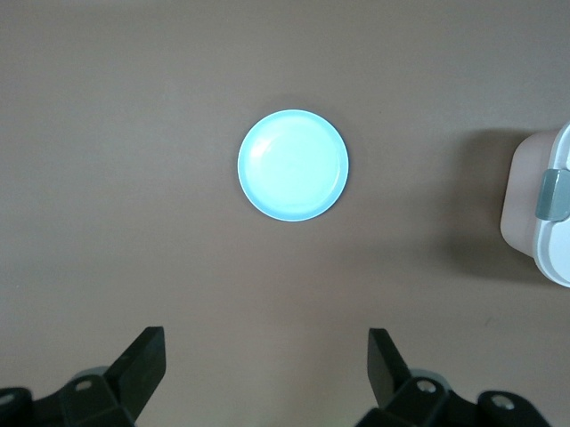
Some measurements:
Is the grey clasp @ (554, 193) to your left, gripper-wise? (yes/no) no
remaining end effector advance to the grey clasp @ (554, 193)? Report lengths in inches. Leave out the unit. 10.7
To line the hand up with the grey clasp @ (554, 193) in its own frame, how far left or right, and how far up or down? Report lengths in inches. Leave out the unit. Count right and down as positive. (13.5, -2.7)
